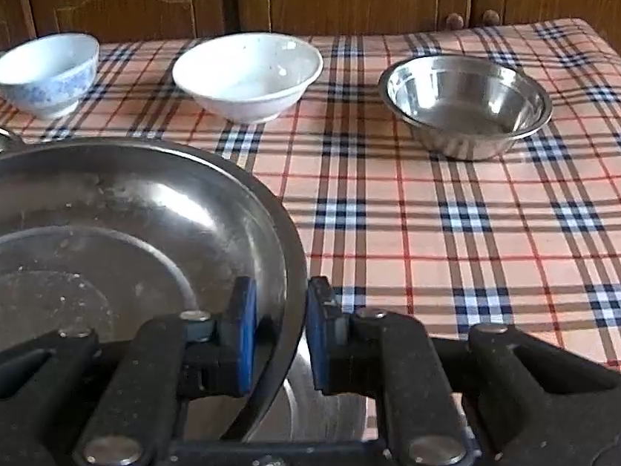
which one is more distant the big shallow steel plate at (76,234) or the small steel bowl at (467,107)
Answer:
The small steel bowl is further.
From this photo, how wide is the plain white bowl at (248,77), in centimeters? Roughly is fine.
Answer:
That'd be about 15 cm.
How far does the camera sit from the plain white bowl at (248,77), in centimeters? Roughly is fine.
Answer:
It's about 62 cm away.
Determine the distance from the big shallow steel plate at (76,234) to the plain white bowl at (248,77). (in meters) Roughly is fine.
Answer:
Roughly 0.43 m.
